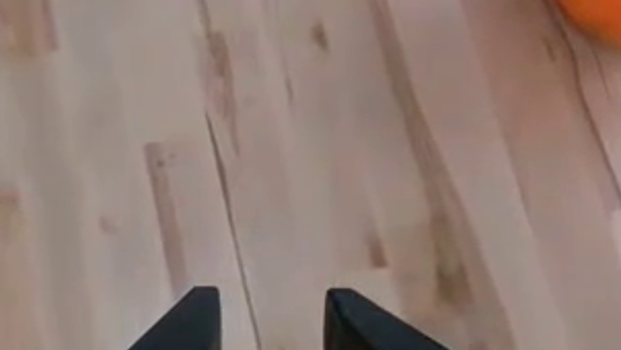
The spot at pixel (25, 159) lies at roughly 42 centimetres from the camera.
The real-world distance between the spot at pixel (350, 122) and the spot at pixel (402, 262) is approximately 9 centimetres.
Along the camera's viewing axis, the spot at pixel (13, 79) is 44 centimetres out.
Between the spot at pixel (188, 311) and the spot at pixel (350, 122), the nearer to the camera turns out to be the spot at pixel (188, 311).
The direct distance between the spot at pixel (54, 132) and the spot at pixel (338, 307) works out to 37 centimetres.
In the depth comparison of the spot at pixel (338, 307) and the spot at pixel (54, 132), the closer one is the spot at pixel (338, 307).
The spot at pixel (402, 262) sits 41 centimetres from the camera.
